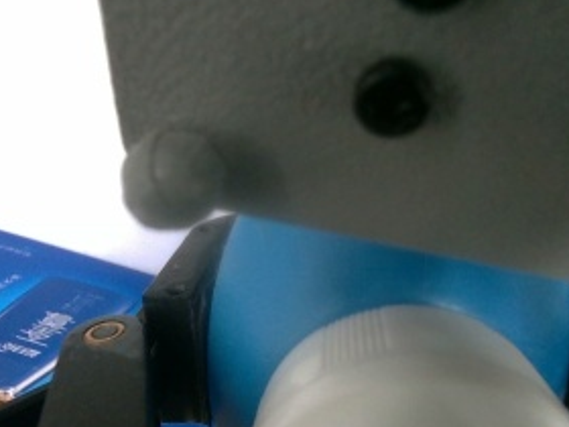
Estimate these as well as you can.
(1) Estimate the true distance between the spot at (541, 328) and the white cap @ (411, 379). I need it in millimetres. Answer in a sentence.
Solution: My estimate is 34 mm.
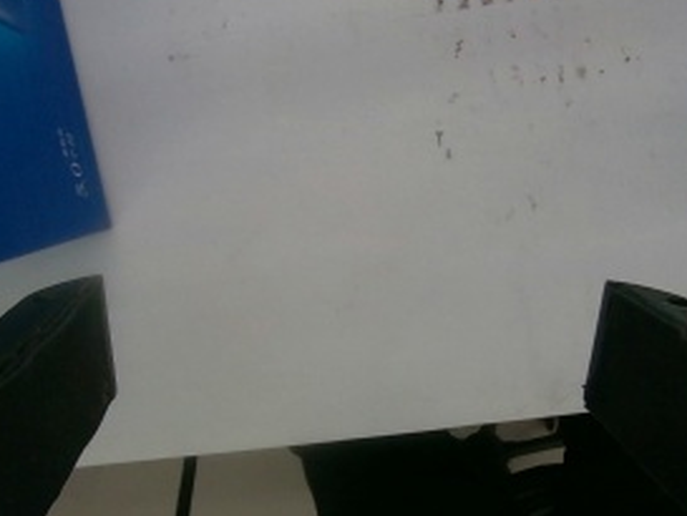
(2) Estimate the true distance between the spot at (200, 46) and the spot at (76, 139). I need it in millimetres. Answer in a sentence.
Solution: My estimate is 78 mm.
